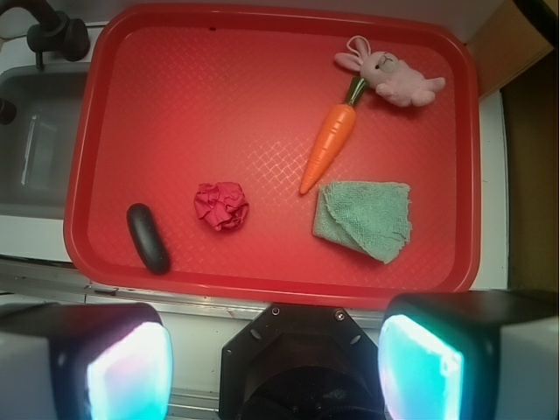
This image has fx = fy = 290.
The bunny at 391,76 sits 27.2 cm from the camera.
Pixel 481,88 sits 28.3 cm from the camera.
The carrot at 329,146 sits 27.8 cm from the camera.
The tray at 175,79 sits 30.5 cm from the camera.
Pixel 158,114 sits 30.1 cm from the camera.
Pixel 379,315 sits 27.3 cm from the camera.
